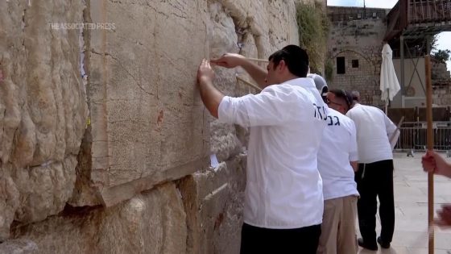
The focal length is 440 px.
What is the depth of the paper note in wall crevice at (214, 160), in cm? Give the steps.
Edge pixels: (214, 153), (215, 168)
Actual size ≈ 8.7 cm
Size in the image = sqrt((215 - 214)^2 + (168 - 153)^2) = 15 px
Depth = focal length * actual size / size in the image = 440 * 8.7 / 15 = 255.2 cm
